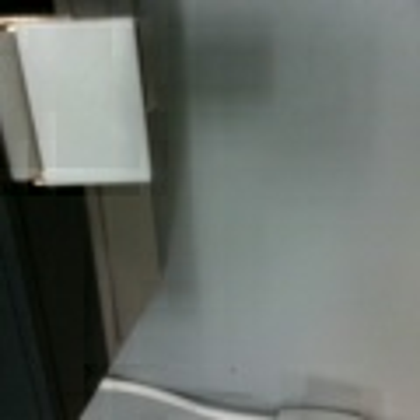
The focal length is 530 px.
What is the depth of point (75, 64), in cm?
14.4
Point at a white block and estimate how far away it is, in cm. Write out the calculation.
Location: (71, 106)
Opposite edges: (70, 24), (77, 185)
Apparent span = sqrt((77 - 70)^2 + (185 - 24)^2) = 161 px
Physical span ≈ 4.4 cm
Distance = focal length * physical span / apparent span = 530 * 4.4 / 161 = 14.5 cm
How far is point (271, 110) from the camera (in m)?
0.246
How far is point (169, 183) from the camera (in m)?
0.274
